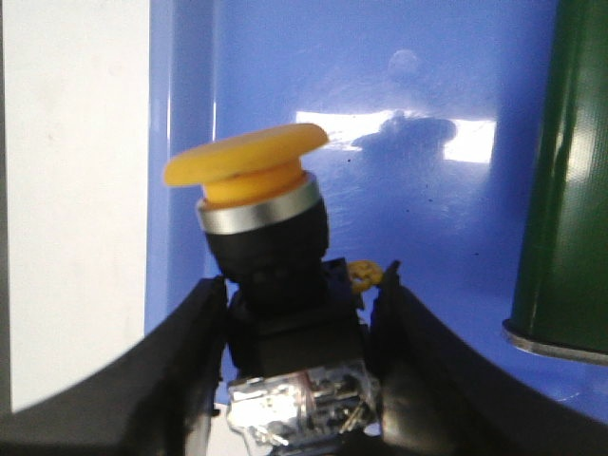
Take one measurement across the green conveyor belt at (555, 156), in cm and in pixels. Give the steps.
Real size: about 13.0 cm
Opposite edges: (555, 21), (555, 356)
Size in the image = 356 - 21 = 335 px
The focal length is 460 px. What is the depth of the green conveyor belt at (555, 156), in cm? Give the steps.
Distance from the camera = focal length * real size / size in the image = 460 * 13.0 / 335 = 17.9 cm
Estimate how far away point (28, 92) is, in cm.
32.3
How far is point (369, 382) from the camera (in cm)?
11.0
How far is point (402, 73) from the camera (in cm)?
24.9
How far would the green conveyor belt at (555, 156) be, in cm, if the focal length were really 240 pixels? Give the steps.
Distance from the camera = focal length * real size / size in the image = 240 * 13.0 / 335 = 9.3 cm
